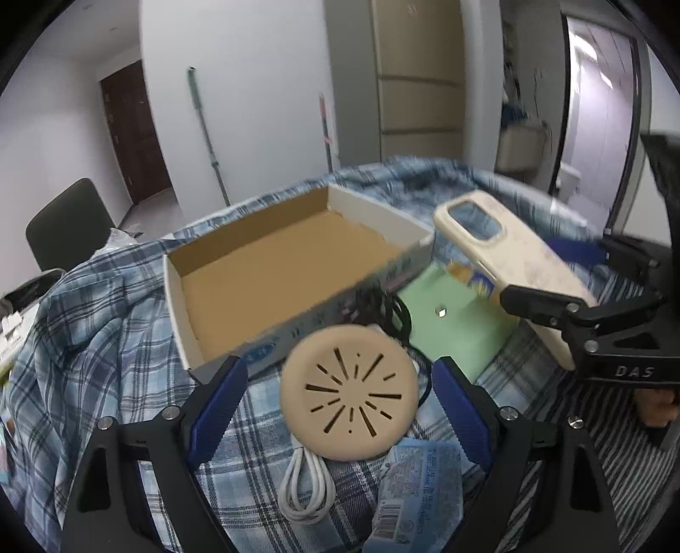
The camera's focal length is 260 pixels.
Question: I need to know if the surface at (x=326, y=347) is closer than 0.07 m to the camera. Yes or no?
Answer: No.

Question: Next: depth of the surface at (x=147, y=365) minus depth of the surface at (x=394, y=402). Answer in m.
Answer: 0.056 m.

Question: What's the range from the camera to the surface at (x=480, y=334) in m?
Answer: 0.178 m.

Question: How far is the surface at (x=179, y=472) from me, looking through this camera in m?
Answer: 0.045 m.

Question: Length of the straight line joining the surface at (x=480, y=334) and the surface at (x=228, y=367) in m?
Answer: 0.174 m.

